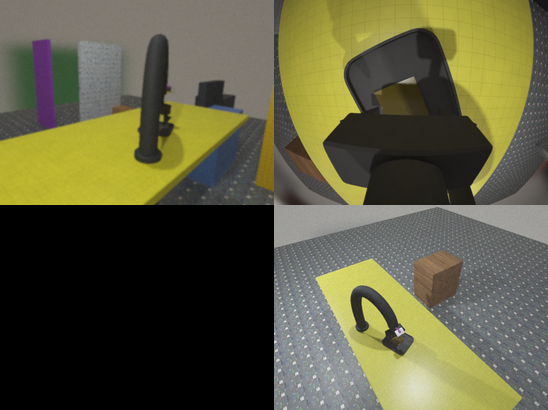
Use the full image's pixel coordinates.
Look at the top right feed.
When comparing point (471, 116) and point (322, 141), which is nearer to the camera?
point (471, 116)

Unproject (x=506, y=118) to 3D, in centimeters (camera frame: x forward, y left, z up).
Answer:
(18.8, -19.7, -3.3)

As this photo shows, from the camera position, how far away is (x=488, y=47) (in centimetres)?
14.4

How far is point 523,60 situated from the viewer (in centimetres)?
14.4

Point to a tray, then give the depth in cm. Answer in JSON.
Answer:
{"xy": [400, 66], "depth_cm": 15.9}

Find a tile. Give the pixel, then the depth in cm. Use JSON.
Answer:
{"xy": [402, 99], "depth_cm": 17.4}

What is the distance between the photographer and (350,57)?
157 mm

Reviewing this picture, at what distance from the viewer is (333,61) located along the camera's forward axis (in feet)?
0.521

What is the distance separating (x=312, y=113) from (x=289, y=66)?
126mm

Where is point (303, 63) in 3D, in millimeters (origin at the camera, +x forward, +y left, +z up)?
(158, 214, 77)

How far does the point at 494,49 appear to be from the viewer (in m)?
0.144

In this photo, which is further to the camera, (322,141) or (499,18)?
(322,141)

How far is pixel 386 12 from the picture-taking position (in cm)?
13.3

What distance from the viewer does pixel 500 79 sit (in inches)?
6.35

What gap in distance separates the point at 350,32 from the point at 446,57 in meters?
0.149

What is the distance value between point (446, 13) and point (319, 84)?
24.2 centimetres

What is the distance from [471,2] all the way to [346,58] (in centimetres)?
21.4

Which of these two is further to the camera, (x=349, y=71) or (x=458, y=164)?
(x=349, y=71)

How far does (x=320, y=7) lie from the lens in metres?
0.119
